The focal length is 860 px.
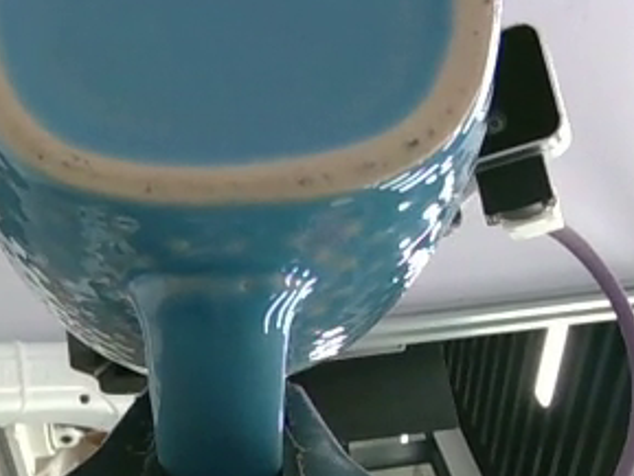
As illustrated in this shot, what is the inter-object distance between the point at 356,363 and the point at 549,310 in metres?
0.240

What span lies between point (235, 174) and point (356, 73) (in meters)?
0.015

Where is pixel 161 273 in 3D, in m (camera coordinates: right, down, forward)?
(-0.016, 0.004, 0.085)

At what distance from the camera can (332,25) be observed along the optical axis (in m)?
0.080

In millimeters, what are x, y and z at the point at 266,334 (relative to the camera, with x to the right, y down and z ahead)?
(-5, 10, 90)

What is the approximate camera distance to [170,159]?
75 mm

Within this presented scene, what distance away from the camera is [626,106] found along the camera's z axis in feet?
2.821

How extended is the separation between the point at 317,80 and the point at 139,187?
0.062 feet

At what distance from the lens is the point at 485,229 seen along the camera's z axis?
914 mm

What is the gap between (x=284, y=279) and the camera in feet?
0.286

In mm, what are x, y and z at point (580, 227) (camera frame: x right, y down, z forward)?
(274, -10, 939)

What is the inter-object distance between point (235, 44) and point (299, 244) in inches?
0.77

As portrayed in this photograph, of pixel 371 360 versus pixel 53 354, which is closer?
pixel 53 354

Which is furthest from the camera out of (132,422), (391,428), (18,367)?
(391,428)

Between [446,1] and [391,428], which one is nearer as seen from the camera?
[446,1]

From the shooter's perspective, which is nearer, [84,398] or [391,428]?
[84,398]

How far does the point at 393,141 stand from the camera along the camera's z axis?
3.17 inches

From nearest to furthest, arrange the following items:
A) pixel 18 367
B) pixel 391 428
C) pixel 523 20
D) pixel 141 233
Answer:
pixel 141 233
pixel 18 367
pixel 523 20
pixel 391 428

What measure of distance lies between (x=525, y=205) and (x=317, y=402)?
2.632 ft

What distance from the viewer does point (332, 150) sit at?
0.258 feet

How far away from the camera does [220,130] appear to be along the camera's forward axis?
0.076 m

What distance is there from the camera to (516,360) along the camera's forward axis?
14.349ft

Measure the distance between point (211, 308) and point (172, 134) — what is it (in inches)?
0.79
